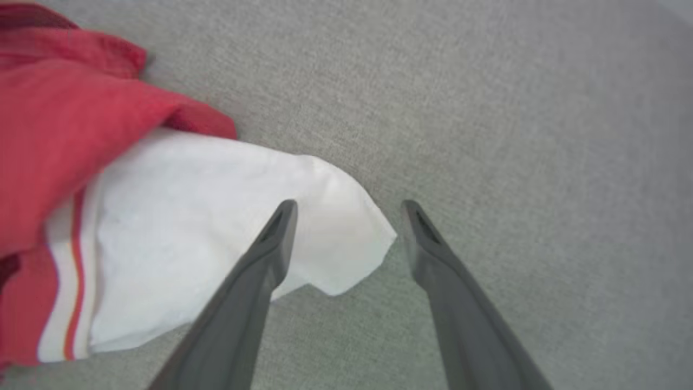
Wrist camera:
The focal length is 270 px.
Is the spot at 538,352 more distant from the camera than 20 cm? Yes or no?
no

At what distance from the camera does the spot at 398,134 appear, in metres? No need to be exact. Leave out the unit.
0.13

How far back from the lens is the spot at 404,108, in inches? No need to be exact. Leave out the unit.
5

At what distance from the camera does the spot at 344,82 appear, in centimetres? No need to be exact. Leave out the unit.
13

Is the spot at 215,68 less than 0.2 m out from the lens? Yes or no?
yes

